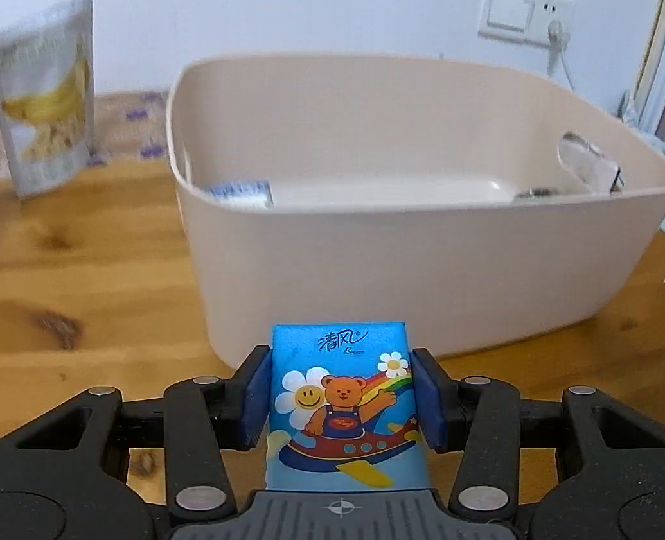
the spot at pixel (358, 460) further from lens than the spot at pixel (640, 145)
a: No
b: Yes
a
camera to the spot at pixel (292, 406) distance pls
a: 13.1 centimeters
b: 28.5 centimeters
a
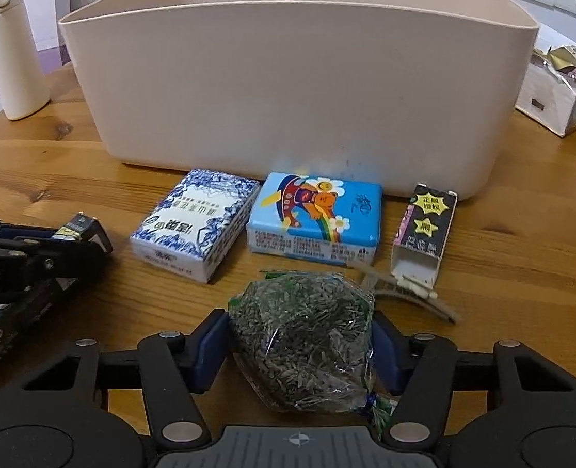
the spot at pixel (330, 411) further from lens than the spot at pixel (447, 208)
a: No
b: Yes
a
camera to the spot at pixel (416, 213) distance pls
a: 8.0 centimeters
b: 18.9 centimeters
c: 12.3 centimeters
b
